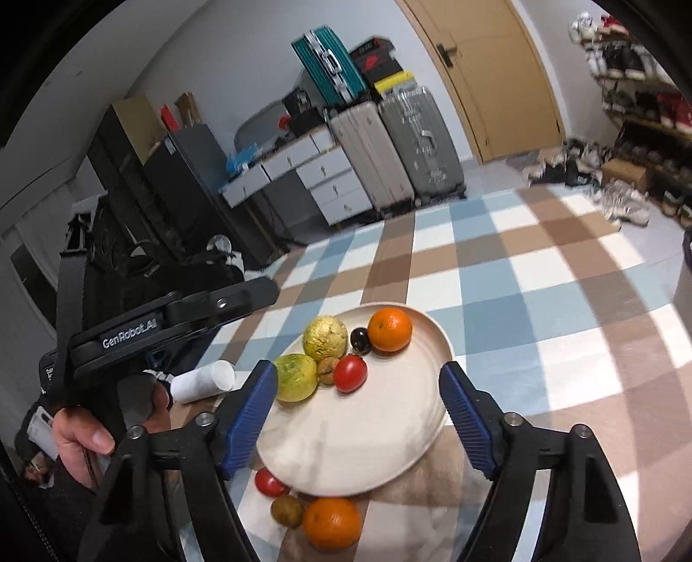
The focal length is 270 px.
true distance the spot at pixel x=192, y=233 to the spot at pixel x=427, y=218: 228.0 centimetres
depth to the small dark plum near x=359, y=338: 26.6 centimetres
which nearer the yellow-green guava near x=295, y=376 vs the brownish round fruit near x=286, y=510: The brownish round fruit
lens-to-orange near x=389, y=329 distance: 24.4 centimetres
